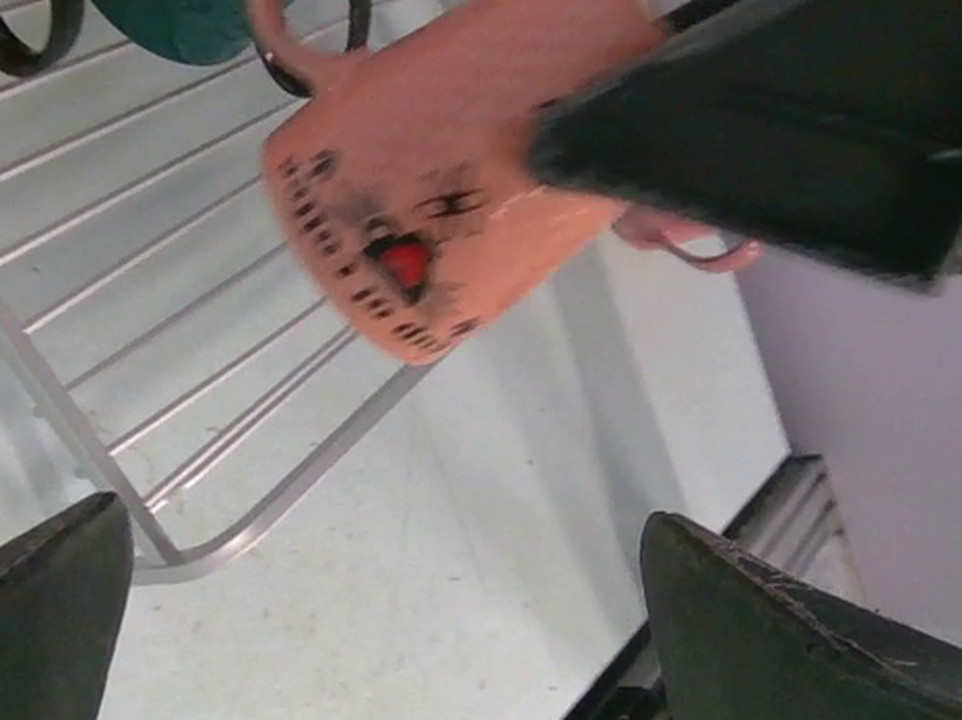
Operator: Is the tool tip left of the pink mug at <432, 234>? True or false?
Robot: true
Operator: Along the gripper's pointing direction, how far is the fingertip plane from the pink mug at <432, 234>?
Robot: 7.0 cm
